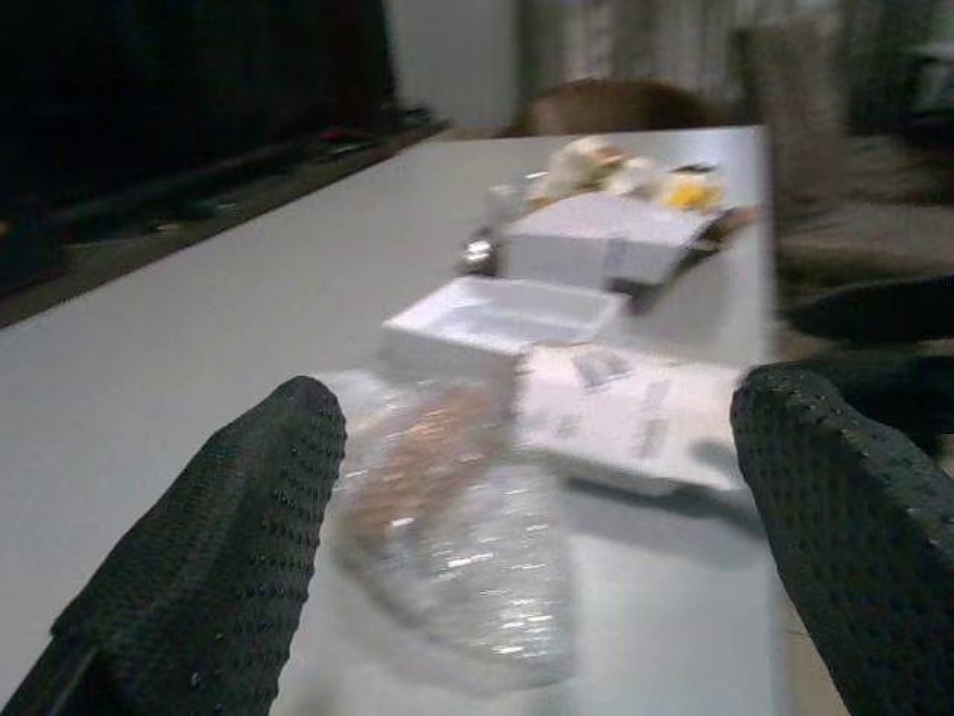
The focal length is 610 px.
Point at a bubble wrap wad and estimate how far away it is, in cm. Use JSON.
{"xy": [449, 533], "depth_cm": 26.2}
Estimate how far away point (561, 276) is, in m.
0.479
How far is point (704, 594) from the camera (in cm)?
24.9
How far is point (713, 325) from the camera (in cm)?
45.2
